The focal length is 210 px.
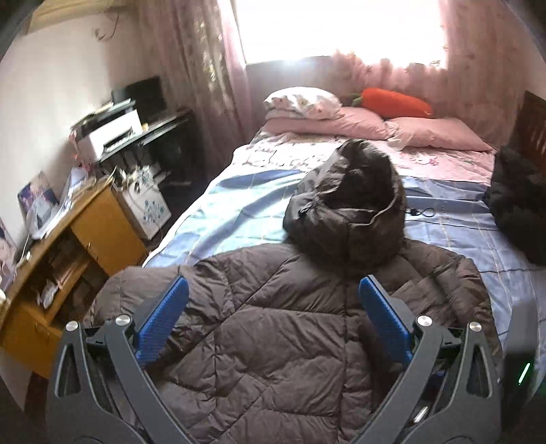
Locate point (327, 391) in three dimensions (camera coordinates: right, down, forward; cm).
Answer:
(7.3, 24.1, 21.3)

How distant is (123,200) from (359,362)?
4.572 feet

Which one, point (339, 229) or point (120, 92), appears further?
point (120, 92)

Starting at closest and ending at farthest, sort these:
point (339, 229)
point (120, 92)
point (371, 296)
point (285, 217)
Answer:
point (371, 296) < point (339, 229) < point (285, 217) < point (120, 92)

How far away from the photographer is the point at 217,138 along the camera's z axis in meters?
1.51

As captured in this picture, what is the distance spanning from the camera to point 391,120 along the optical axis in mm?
972

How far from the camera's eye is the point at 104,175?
0.95 metres

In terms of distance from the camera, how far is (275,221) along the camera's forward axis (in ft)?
1.77

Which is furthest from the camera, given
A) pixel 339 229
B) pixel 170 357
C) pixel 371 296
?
pixel 339 229

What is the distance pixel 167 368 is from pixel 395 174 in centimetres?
57.6

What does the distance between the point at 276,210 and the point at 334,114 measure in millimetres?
717

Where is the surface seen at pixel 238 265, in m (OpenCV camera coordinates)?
(-0.068, 0.090, 0.392)

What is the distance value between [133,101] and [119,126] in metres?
0.19

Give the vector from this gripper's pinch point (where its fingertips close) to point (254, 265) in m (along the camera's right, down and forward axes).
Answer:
(-0.038, 0.053, 0.261)

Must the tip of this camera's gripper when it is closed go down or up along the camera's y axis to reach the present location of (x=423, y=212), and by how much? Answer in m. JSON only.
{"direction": "up", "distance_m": 0.051}

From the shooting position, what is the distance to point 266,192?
635 mm

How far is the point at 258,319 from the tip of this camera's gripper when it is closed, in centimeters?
22.4

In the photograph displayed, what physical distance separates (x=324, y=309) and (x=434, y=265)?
237 mm

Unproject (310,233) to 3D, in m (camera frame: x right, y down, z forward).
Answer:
(0.070, 0.028, 0.401)

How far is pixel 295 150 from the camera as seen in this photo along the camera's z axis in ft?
2.94

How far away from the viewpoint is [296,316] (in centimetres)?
31.3

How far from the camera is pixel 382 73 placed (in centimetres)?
96.8

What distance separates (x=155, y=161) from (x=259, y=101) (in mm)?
1032

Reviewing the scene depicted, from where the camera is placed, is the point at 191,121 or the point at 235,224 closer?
the point at 235,224

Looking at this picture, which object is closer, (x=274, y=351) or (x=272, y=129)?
(x=274, y=351)

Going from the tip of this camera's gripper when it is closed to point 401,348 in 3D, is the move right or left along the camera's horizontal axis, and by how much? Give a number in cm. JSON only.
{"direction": "right", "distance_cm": 5.0}

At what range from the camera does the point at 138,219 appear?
1.19 meters
